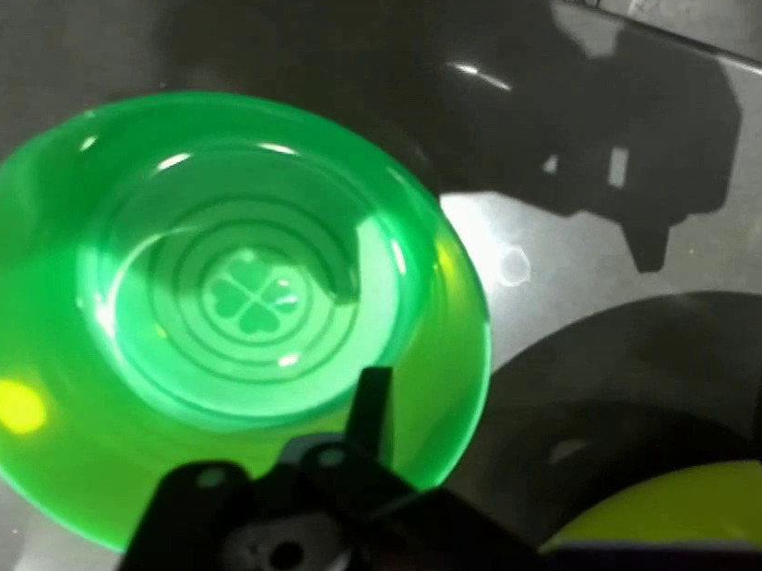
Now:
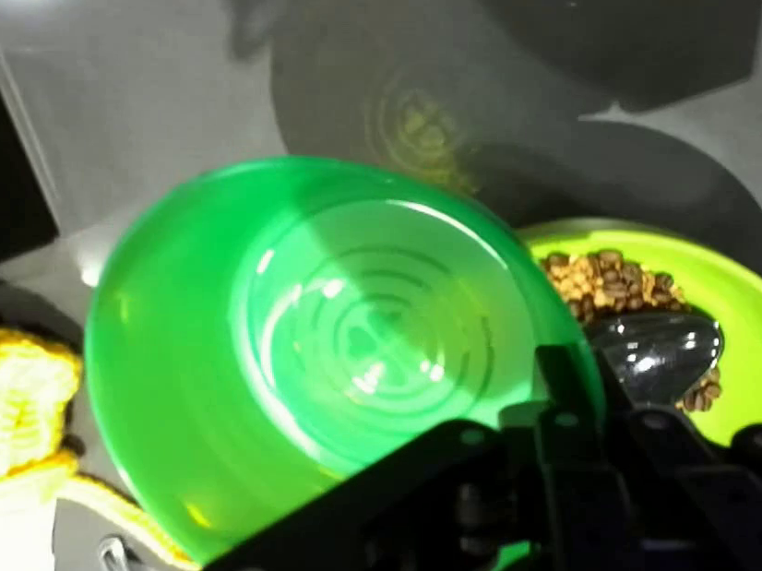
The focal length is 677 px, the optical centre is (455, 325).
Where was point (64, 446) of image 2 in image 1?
out of view
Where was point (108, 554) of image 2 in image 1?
out of view
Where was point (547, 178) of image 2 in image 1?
[560, 404]
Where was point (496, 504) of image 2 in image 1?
on the gripper
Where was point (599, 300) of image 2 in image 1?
hidden
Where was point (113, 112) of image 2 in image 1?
out of view
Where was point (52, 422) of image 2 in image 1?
out of view
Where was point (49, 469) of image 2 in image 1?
out of view
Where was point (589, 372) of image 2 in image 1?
on the gripper
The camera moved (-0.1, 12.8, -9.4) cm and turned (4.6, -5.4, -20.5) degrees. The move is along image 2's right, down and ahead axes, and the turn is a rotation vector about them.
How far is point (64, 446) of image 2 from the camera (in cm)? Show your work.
Same point in image 1: out of view, so can't triangulate
Depth by eye ≈ 38.8 cm
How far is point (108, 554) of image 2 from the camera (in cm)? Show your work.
Same point in image 1: out of view, so can't triangulate
Depth by eye ≈ 41.6 cm
